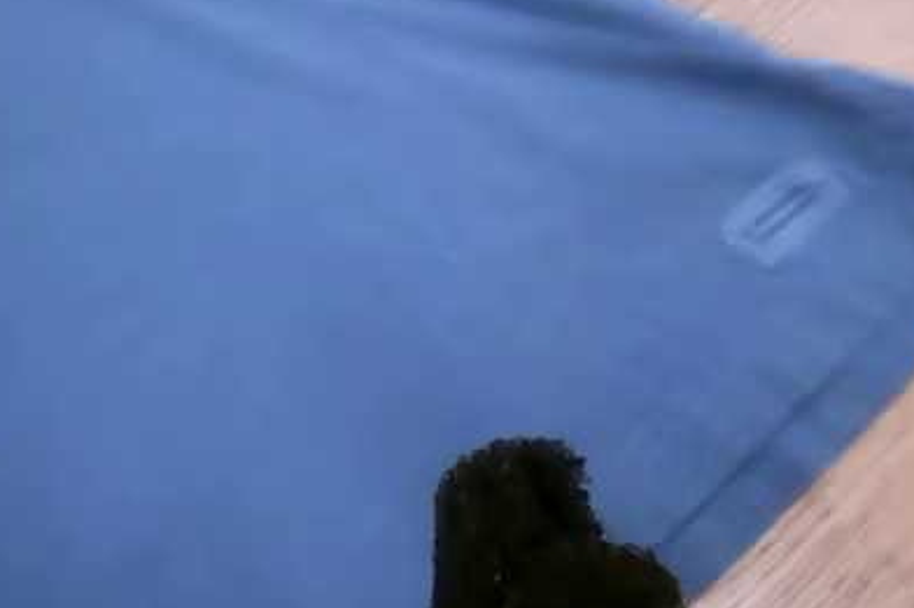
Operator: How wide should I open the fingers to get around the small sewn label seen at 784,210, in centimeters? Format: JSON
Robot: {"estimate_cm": 1.9}
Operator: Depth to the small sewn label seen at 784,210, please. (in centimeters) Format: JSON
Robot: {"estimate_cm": 21.9}
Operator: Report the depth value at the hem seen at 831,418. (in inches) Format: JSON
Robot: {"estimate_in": 7.8}
